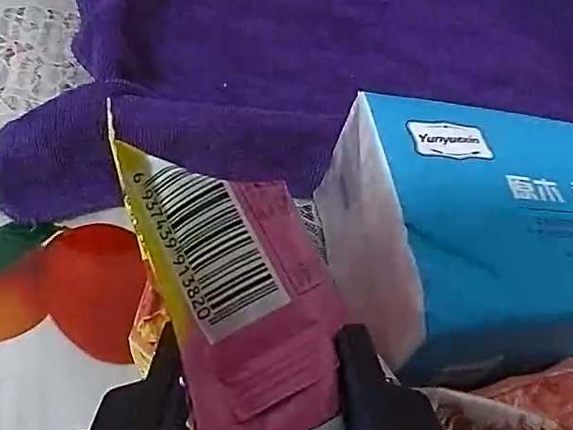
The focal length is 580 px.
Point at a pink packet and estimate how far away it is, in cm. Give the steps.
Position in the image: (239, 276)
Edge pixels: (191, 403), (336, 363)
Size in the image = sqrt((336 - 191)**2 + (403 - 363)**2) = 150 px
True size ~ 2.7 cm
Distance = focal length * true size / size in the image = 580 * 2.7 / 150 = 10.4 cm
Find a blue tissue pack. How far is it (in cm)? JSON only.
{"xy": [489, 243], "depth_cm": 14.7}
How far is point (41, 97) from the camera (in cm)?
22.8
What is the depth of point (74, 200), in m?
0.19
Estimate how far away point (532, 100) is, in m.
0.30
